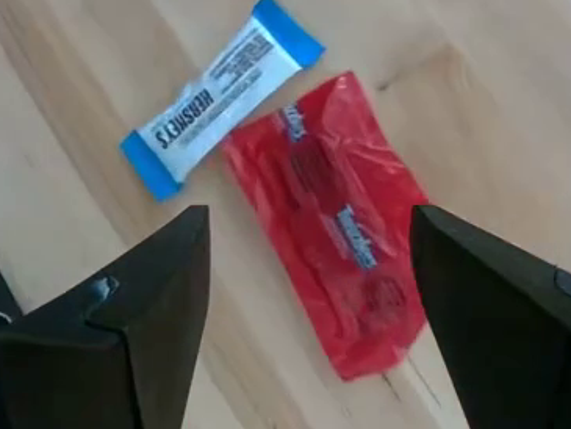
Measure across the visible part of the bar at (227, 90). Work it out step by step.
True size ~ 9.4 cm
Endpoints: (139, 179), (296, 22)
Size in pixels = sqrt((296 - 139)**2 + (179 - 22)**2) = 222 px
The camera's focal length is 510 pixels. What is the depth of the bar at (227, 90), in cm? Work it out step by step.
Depth = focal length * true size / size in pixels = 510 * 9.4 / 222 = 21.6 cm
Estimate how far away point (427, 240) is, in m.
0.101
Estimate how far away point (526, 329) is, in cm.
7.0
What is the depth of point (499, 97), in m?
0.192
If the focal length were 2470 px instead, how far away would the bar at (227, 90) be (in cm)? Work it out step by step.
Depth = focal length * true size / size in pixels = 2470 * 9.4 / 222 = 104.6 cm
